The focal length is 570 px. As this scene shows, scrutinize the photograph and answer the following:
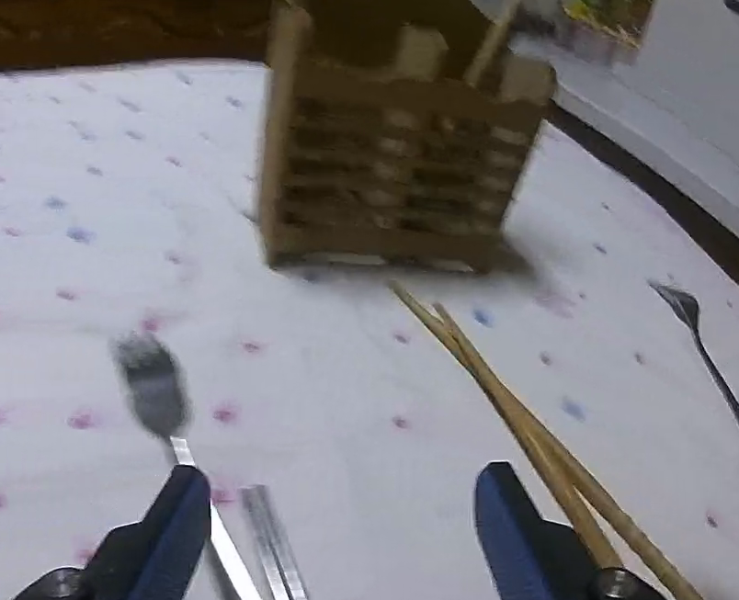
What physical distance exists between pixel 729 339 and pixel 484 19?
29.4 cm

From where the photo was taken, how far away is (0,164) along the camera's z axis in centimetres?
33.4

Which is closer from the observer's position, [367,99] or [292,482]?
[292,482]

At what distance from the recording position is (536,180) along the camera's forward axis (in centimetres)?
51.8

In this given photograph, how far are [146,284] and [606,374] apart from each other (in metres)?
0.257

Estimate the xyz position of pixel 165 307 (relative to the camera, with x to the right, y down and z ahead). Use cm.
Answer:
(-9.8, 0.3, 26.2)

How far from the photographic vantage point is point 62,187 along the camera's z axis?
12.89 inches

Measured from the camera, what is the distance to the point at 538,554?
8.4 cm

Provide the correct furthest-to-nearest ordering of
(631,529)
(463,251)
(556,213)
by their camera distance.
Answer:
(556,213)
(463,251)
(631,529)

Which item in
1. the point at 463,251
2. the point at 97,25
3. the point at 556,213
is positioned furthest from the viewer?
the point at 97,25

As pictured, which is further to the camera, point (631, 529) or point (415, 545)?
point (631, 529)

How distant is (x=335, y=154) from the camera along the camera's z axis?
0.925 ft

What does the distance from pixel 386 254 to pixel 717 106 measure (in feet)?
2.669

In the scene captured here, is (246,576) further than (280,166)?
No

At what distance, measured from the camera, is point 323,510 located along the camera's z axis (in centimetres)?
19.7

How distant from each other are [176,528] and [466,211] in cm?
27.2

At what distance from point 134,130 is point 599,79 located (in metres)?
0.827

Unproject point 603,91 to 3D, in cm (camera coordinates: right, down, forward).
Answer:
(37.0, -33.1, 80.1)

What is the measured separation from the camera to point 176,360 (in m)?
0.238

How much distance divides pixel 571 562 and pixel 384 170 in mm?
244

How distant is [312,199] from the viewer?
0.296m

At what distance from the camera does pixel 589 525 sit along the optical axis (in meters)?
0.216

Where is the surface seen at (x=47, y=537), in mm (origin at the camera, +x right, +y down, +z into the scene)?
(-108, 79, 156)
